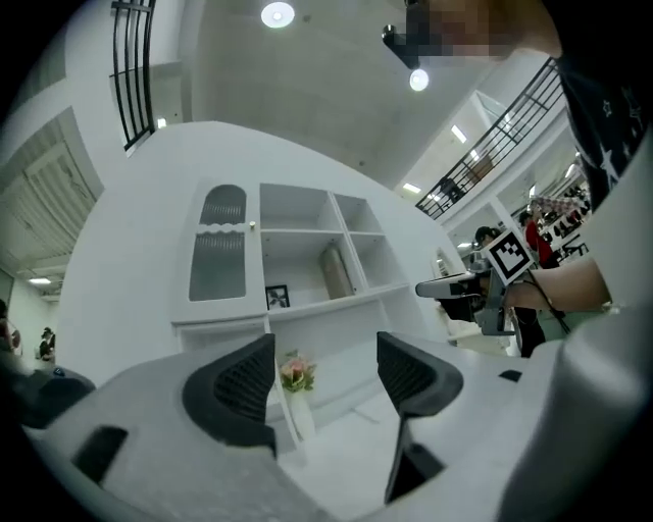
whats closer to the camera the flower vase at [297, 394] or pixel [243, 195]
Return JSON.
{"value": "flower vase at [297, 394]"}
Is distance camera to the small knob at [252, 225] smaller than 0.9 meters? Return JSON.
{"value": true}
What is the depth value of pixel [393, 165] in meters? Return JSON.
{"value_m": 4.96}
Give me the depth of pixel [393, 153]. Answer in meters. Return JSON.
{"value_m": 4.64}
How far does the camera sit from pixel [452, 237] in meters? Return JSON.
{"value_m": 3.92}
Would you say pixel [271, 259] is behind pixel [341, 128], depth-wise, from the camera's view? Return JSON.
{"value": false}
